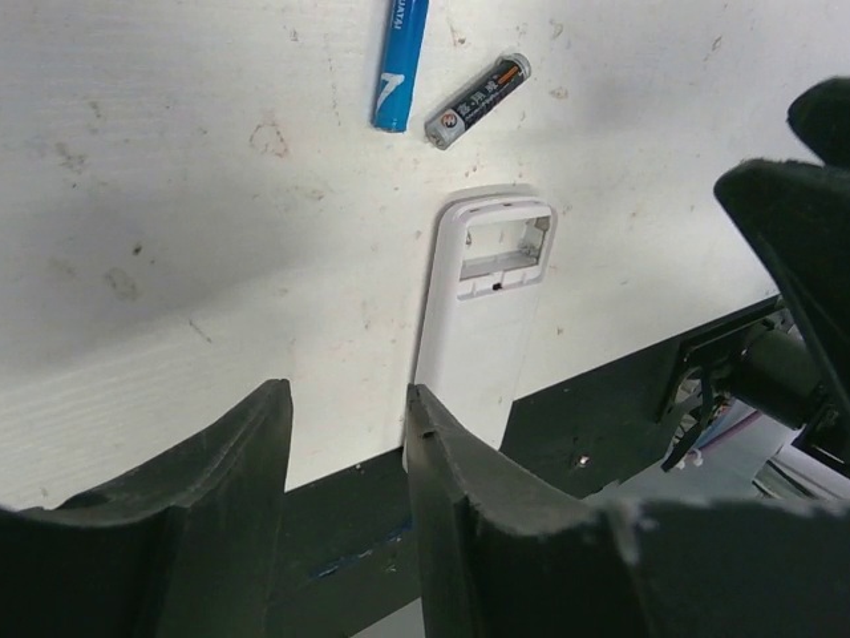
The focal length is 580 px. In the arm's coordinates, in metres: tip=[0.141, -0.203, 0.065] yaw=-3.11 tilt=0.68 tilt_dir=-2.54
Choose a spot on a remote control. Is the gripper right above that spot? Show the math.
Remote control: at (484, 319)
Spot straight below the gripper: (255, 302)
Gap right in the picture ≈ 0.090 m
Gap up in the picture ≈ -0.026 m
Picture right, in the arm's axes = (cos(yaw), sin(yaw)) = (cos(-3.11), sin(-3.11)) = (-1.000, -0.032)
Picture up, in the arm's axes = (-sin(yaw), cos(yaw)) = (0.032, -1.000)
Move = gap right × picture right + gap up × picture up = 0.090 × (-1.000, -0.032) + (-0.026) × (0.032, -1.000) = (-0.091, 0.023) m
Target = tip + move = (0.141, -0.203) + (-0.091, 0.023) = (0.050, -0.180) m
Distance to move = √((-0.091)² + 0.023²) = 0.094 m
Lined up (within 0.02 m)? 0.094 ≥ 0.02, so no
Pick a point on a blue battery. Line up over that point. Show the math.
Blue battery: at (400, 61)
Spot straight below the gripper: (255, 302)
Gap right in the picture ≈ 0.049 m
Gap up in the picture ≈ 0.071 m
Picture right, in the arm's axes = (cos(yaw), sin(yaw)) = (cos(-3.11), sin(-3.11)) = (-1.000, -0.032)
Picture up, in the arm's axes = (-sin(yaw), cos(yaw)) = (0.032, -1.000)
Move = gap right × picture right + gap up × picture up = 0.049 × (-1.000, -0.032) + 0.071 × (0.032, -1.000) = (-0.047, -0.073) m
Target = tip + move = (0.141, -0.203) + (-0.047, -0.073) = (0.094, -0.276) m
Distance to move = √((-0.047)² + (-0.073)²) = 0.087 m
Lined up before the move (within 0.02 m)? 0.087 ≥ 0.02, so no
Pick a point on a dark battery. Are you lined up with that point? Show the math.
Dark battery: at (480, 100)
Spot straight below the gripper: (255, 302)
Gap right in the picture ≈ 0.082 m
Gap up in the picture ≈ 0.057 m
Picture right, in the arm's axes = (cos(yaw), sin(yaw)) = (cos(-3.11), sin(-3.11)) = (-1.000, -0.032)
Picture up, in the arm's axes = (-sin(yaw), cos(yaw)) = (0.032, -1.000)
Move = gap right × picture right + gap up × picture up = 0.082 × (-1.000, -0.032) + 0.057 × (0.032, -1.000) = (-0.080, -0.060) m
Target = tip + move = (0.141, -0.203) + (-0.080, -0.060) = (0.061, -0.263) m
Distance to move = √((-0.080)² + (-0.060)²) = 0.100 m
Lined up (within 0.02 m)? 0.100 ≥ 0.02, so no
